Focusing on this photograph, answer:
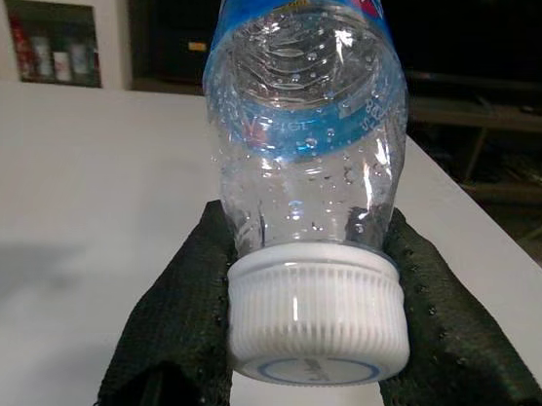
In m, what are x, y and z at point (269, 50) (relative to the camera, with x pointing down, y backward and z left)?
(-0.035, -0.088, 0.000)

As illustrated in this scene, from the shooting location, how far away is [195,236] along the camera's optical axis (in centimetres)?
7.9

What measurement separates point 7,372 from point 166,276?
185 millimetres

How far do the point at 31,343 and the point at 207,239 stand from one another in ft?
0.62

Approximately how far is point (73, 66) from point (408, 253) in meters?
1.34

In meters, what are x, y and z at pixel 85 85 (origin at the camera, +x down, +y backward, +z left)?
(-0.359, -1.181, 0.565)

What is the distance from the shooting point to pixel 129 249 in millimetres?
286

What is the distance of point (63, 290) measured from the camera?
0.25 meters

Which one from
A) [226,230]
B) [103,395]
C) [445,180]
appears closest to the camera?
[103,395]

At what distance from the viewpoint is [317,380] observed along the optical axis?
2.84 inches

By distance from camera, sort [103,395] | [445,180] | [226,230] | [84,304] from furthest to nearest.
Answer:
[445,180]
[84,304]
[226,230]
[103,395]

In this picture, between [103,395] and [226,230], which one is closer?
[103,395]

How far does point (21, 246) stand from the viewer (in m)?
0.28

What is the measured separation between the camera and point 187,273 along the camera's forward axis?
0.07 meters

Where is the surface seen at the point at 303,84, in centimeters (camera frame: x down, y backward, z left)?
(-2.6, -8.7, -0.7)

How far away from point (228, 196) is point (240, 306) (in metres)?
0.03

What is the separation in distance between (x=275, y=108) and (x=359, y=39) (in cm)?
2.6

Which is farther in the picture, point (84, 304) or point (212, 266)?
point (84, 304)

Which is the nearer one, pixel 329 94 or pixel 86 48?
pixel 329 94

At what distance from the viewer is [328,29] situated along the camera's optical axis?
0.09 metres

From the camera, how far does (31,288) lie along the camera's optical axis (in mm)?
245

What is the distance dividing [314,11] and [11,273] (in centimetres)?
25.9

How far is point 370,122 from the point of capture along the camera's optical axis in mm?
87
